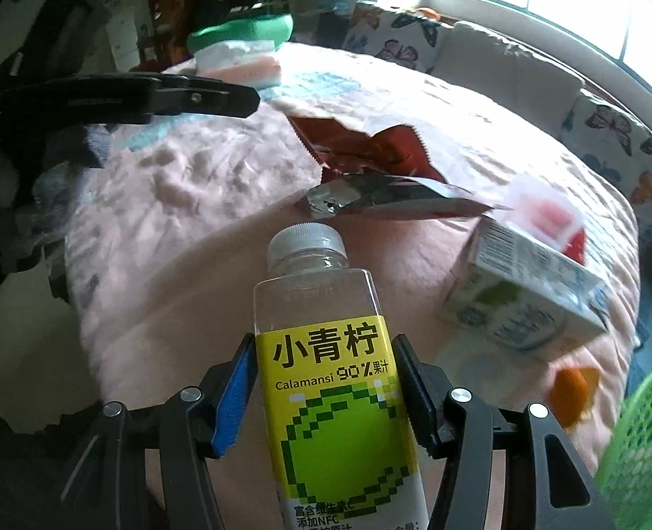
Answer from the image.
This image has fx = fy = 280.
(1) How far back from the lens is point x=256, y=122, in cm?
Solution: approximately 33.5 cm
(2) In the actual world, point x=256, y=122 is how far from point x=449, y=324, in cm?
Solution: approximately 33.3 cm
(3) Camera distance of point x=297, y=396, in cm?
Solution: approximately 8.8 cm
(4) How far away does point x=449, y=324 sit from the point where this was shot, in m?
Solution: approximately 0.171 m
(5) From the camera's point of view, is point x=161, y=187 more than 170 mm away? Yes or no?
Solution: yes
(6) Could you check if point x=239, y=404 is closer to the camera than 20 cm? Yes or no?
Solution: yes
